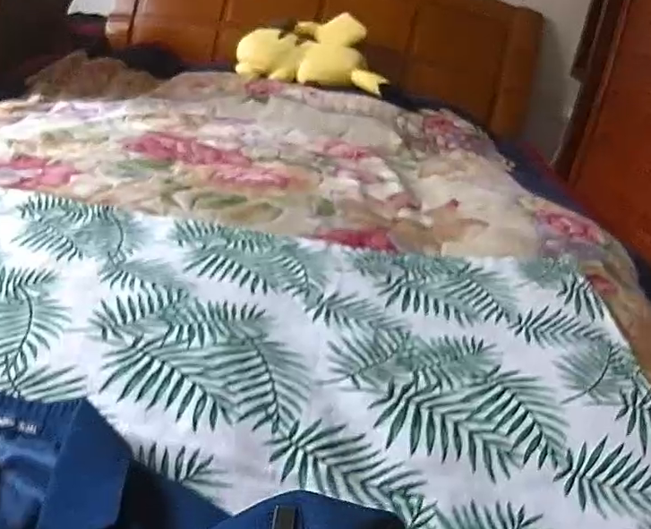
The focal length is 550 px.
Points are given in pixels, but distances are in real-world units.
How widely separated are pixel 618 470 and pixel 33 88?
5.069 ft

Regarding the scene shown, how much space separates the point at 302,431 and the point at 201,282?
22.6 cm

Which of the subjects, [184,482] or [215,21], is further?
[215,21]

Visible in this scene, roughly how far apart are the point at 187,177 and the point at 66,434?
592 millimetres

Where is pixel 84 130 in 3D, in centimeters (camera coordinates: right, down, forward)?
(-48.9, -29.8, 105.1)

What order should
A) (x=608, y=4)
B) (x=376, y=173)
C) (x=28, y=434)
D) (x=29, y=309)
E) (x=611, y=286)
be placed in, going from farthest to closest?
1. (x=608, y=4)
2. (x=376, y=173)
3. (x=611, y=286)
4. (x=29, y=309)
5. (x=28, y=434)

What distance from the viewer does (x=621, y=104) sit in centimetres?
127.8

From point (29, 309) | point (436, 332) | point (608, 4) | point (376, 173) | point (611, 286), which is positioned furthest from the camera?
point (608, 4)

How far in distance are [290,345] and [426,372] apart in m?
0.117

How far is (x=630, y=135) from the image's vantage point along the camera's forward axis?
118.8 cm

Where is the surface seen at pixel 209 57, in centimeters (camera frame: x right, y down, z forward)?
(-38.3, -72.6, 178.4)

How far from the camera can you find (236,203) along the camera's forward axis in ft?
2.534

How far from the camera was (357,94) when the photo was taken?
158.2cm

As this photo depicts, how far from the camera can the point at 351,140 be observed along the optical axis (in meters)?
1.364

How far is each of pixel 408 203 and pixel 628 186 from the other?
639 millimetres

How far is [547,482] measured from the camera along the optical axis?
34.5 centimetres

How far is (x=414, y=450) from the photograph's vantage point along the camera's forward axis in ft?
1.193

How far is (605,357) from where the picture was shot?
477 mm

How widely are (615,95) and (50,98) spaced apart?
147.4 centimetres

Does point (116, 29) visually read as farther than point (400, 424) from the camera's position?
Yes

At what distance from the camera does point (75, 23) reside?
160.5 centimetres

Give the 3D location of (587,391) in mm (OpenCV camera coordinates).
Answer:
(229, 101, 432)

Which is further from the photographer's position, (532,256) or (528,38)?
(528,38)
